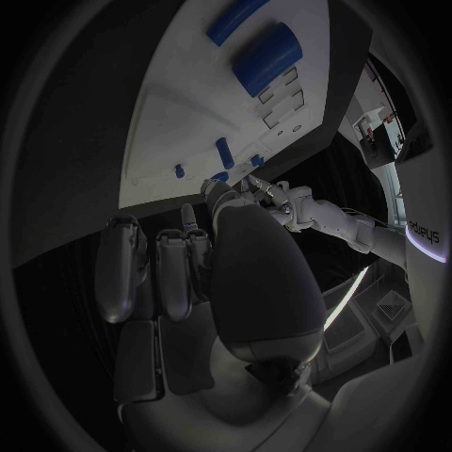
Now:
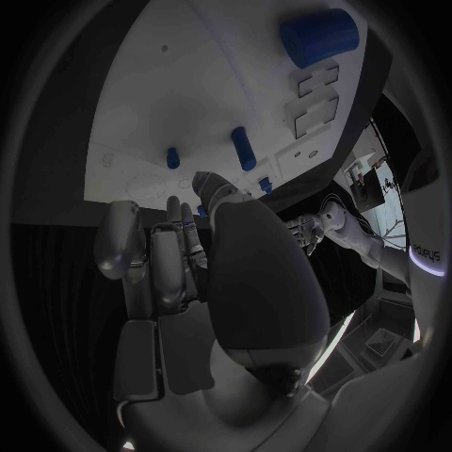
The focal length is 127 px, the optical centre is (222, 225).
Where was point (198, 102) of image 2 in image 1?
[188, 138]
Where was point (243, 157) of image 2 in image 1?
[225, 161]
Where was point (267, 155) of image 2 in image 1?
[252, 141]
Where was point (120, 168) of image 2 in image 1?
[143, 183]
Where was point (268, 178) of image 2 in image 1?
[258, 155]
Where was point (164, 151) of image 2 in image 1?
[172, 167]
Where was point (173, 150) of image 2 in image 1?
[179, 166]
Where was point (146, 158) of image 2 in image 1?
[162, 175]
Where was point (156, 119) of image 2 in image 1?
[165, 155]
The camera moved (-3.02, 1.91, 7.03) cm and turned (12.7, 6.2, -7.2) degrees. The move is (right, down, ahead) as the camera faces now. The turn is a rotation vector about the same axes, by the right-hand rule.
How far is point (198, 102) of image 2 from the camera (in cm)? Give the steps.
In image 1: (188, 138)
Lens distortion: too large to triangulate
Depth by eye ≈ 8.2 cm
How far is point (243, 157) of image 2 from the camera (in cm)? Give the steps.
In image 1: (225, 161)
Lens distortion: too large to triangulate
Depth by eye ≈ 11.5 cm
